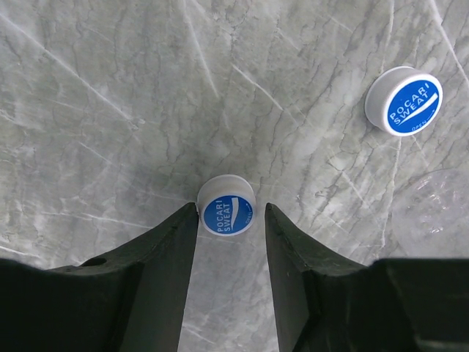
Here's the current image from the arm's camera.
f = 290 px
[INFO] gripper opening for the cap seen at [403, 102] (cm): 3.3
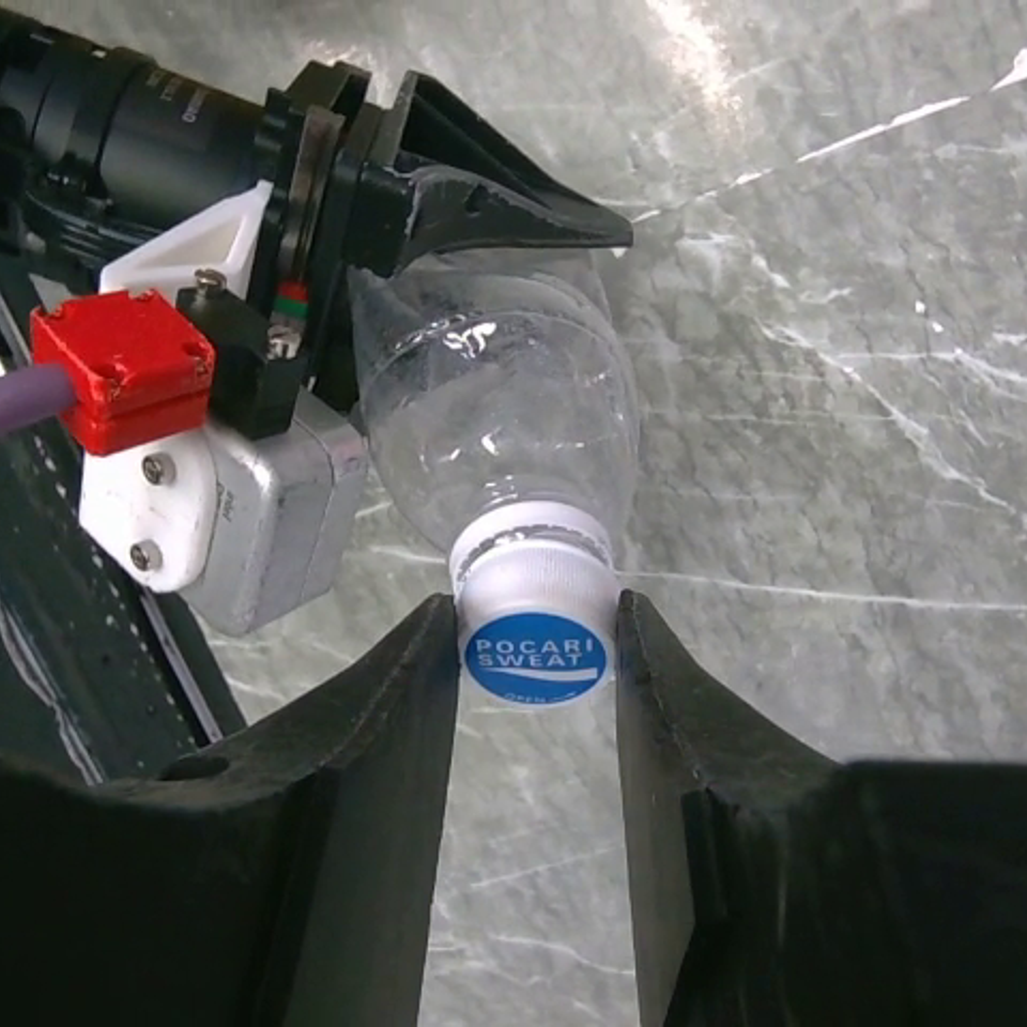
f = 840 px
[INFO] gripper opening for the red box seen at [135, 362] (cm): 1.9
